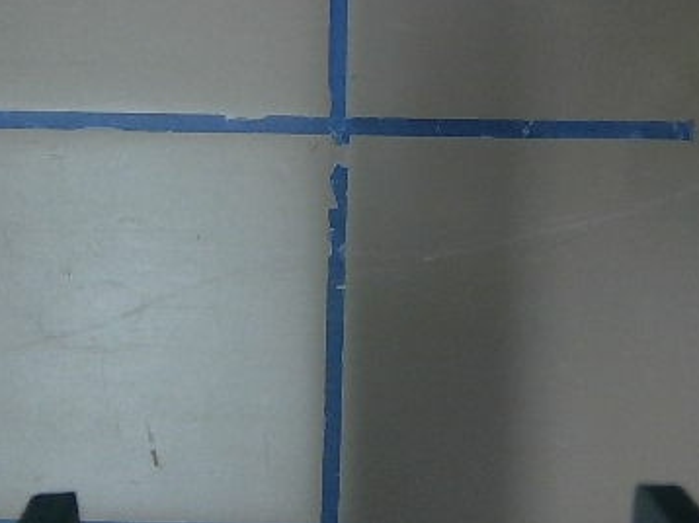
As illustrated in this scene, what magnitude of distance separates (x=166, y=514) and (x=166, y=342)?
0.10 meters

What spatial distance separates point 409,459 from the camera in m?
0.54

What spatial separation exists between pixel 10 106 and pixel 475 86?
0.848ft

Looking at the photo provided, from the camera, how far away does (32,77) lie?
48.4 centimetres

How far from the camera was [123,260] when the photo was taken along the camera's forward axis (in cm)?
50.8

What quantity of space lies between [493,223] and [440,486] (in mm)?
157

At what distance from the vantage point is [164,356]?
520 mm

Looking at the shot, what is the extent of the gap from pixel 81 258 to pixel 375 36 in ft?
0.68

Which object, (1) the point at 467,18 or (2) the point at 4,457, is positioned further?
(2) the point at 4,457

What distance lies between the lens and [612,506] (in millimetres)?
553

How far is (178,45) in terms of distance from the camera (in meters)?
0.49

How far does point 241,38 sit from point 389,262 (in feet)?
0.49

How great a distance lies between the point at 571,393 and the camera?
0.54 metres

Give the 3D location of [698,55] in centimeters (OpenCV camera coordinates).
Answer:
(19.1, -11.4, 50.5)

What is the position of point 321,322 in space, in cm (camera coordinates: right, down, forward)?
(-1.6, 3.5, 52.2)

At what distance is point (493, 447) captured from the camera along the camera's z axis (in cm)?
54.3

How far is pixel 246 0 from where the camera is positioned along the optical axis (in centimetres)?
48.4

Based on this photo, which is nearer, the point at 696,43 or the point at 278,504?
the point at 696,43

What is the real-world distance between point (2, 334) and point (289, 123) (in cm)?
20.4

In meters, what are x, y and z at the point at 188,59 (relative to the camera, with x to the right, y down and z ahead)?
(-0.089, -0.111, 0.488)

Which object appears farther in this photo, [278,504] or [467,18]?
[278,504]
